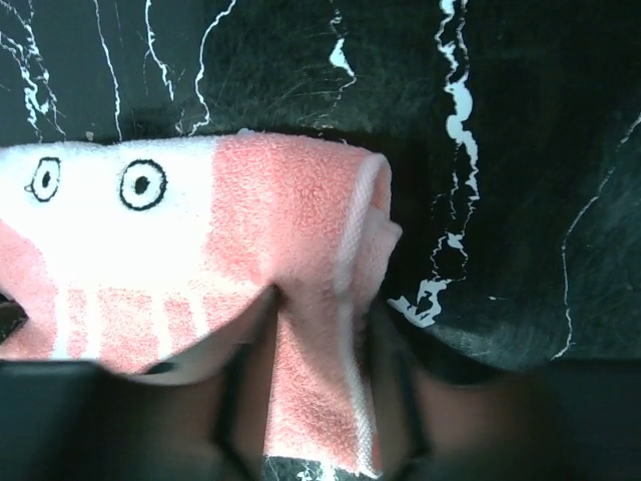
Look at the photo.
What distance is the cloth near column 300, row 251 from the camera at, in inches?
It's roughly 4.8 inches from the lens.
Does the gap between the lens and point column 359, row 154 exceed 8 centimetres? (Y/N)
Y
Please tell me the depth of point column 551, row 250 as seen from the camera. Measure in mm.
I'd say 123 millimetres.
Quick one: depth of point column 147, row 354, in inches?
I'd estimate 7.0 inches.
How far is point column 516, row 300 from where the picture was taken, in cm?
Roughly 13.2 centimetres.
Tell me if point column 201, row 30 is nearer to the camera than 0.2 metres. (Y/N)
Y
